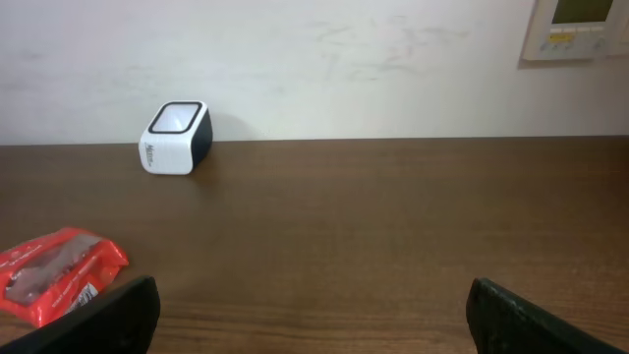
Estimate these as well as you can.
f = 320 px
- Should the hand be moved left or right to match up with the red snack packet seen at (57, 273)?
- left
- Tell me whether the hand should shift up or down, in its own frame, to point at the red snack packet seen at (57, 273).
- down
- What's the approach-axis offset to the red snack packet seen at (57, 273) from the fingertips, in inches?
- about 5.9 inches
